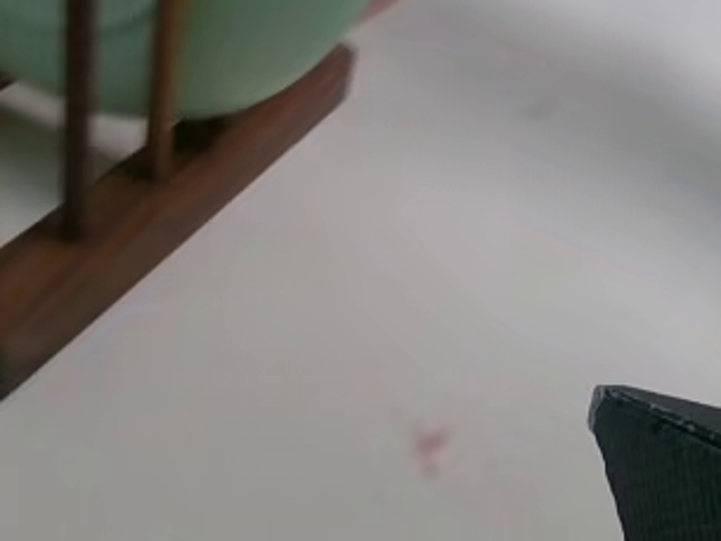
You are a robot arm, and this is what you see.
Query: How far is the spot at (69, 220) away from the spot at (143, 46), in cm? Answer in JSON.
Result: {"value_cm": 6}
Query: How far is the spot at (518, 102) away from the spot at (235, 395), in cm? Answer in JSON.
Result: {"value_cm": 21}
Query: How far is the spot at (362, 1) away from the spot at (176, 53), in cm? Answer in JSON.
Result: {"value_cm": 5}
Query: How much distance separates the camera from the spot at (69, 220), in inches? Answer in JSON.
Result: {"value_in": 9}
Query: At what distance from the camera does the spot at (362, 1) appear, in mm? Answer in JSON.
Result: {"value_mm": 256}
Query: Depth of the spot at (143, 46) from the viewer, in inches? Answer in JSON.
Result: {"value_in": 10}
